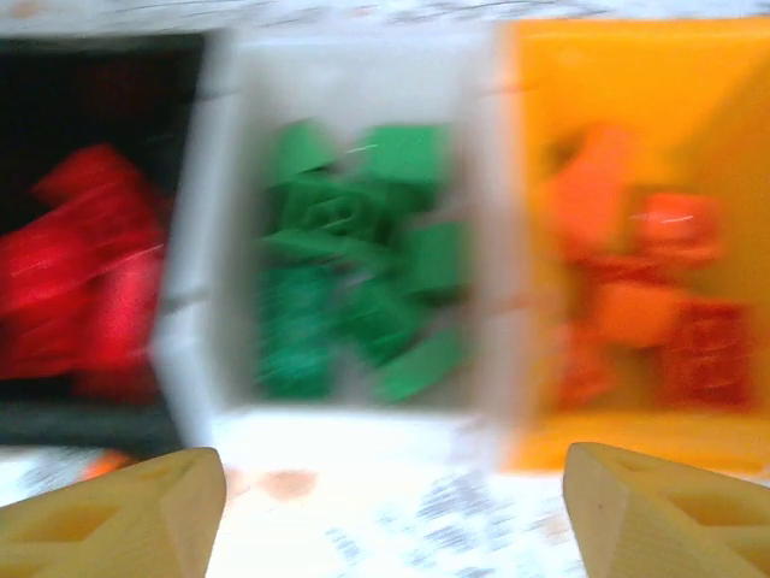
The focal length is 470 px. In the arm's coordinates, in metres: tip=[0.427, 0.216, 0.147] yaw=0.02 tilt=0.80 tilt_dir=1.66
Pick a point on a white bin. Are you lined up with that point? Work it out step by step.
White bin: at (361, 422)
Spot straight below the gripper: (410, 465)
Gap right in the image ≈ -0.018 m
Gap up in the image ≈ 0.016 m
Image right, in the arm's axes = (cos(yaw), sin(yaw)) = (cos(0.02), sin(0.02)) = (1.000, 0.020)
Image up, in the arm's axes = (-sin(yaw), cos(yaw)) = (-0.020, 1.000)
Move = gap right × image right + gap up × image up = -0.018 × (1.000, 0.020) + 0.016 × (-0.020, 1.000) = (-0.018, 0.016) m
Goal = tip + move = (0.427, 0.216) + (-0.018, 0.016) = (0.409, 0.232) m
Distance to move = √((-0.018)² + 0.016²) = 0.024 m
Lined up (within 0.02 m)? 0.024 ≥ 0.02, so no
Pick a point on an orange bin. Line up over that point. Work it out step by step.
Orange bin: at (734, 96)
Spot straight below the gripper: (410, 465)
Gap right in the image ≈ 0.147 m
Gap up in the image ≈ 0.148 m
Image right, in the arm's axes = (cos(yaw), sin(yaw)) = (cos(0.02), sin(0.02)) = (1.000, 0.020)
Image up, in the arm's axes = (-sin(yaw), cos(yaw)) = (-0.020, 1.000)
Move = gap right × image right + gap up × image up = 0.147 × (1.000, 0.020) + 0.148 × (-0.020, 1.000) = (0.144, 0.151) m
Goal = tip + move = (0.427, 0.216) + (0.144, 0.151) = (0.571, 0.367) m
Distance to move = √(0.144² + 0.151²) = 0.209 m
Lined up already (within 0.02 m)? 0.209 ≥ 0.02, so no
